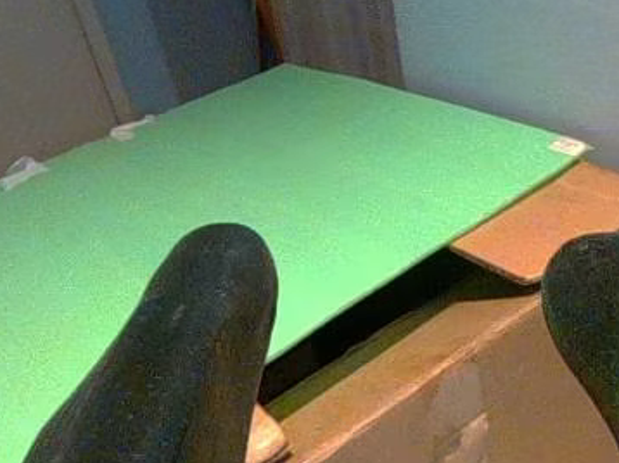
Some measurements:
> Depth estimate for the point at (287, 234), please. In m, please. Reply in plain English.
The estimated depth of the point at (287, 234) from the camera is 0.527 m.
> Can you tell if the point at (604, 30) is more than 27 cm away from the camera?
Yes
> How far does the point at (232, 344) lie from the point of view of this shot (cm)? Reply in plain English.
The range from the camera to the point at (232, 344) is 8.0 cm.
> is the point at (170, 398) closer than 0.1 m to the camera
Yes
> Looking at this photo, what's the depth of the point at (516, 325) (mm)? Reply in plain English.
The point at (516, 325) appears at a camera distance of 423 mm.
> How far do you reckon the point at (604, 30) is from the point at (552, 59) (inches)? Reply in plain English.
The point at (604, 30) and the point at (552, 59) are 2.3 in apart.
